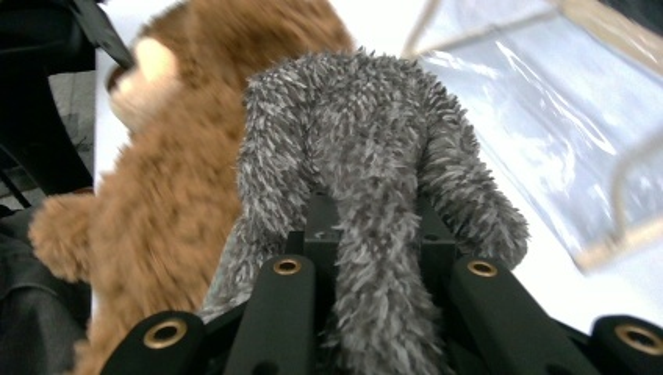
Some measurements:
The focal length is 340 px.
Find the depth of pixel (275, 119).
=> It's 0.12 meters away.
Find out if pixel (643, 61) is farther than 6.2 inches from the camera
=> yes
